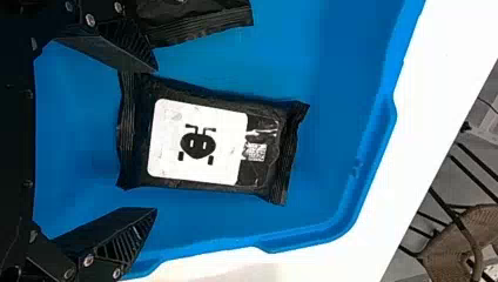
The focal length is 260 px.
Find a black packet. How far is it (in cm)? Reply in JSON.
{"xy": [206, 139], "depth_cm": 18.7}
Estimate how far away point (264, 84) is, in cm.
21.0
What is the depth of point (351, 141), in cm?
18.7
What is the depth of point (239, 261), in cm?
32.1
